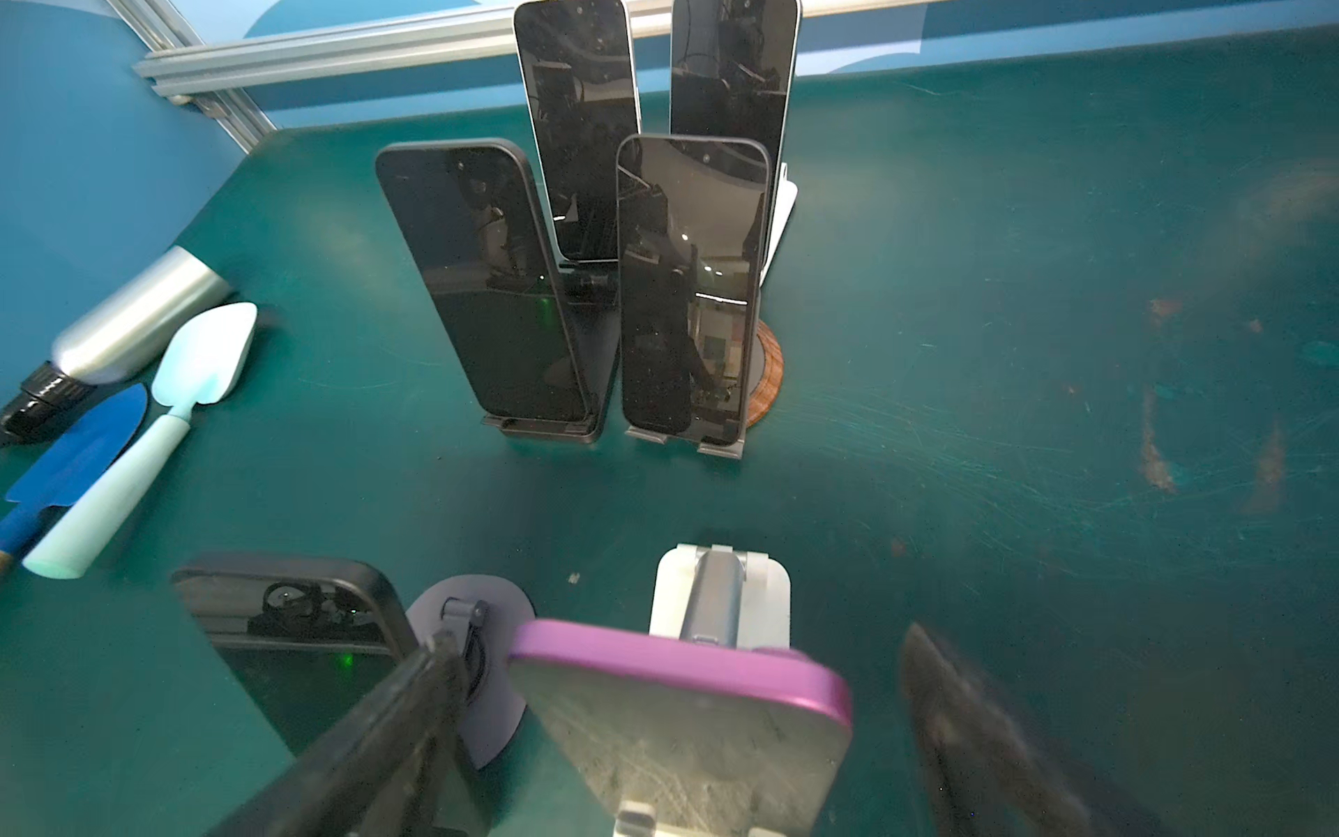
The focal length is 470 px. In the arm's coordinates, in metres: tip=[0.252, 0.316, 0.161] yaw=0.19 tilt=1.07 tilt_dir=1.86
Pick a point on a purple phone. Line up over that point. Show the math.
Purple phone: pixel (708, 734)
Where the gripper would land: (666, 656)
Gap right in the picture ~ 0.006 m
Gap up in the picture ~ -0.012 m
Picture right, in the arm's axes = (cos(yaw), sin(yaw)) = (cos(0.19), sin(0.19)) = (0.982, 0.189)
Picture up, in the arm's axes = (-sin(yaw), cos(yaw)) = (-0.189, 0.982)
Move = gap right * picture right + gap up * picture up = 0.006 * (0.982, 0.189) + (-0.012) * (-0.189, 0.982) = (0.008, -0.011) m
Goal = tip + move = (0.252, 0.316) + (0.008, -0.011) = (0.260, 0.305) m
Distance to move = sqrt(0.008**2 + (-0.011)**2) = 0.014 m
Lined up before moving (within 0.02 m)? 0.014 < 0.02, so yes
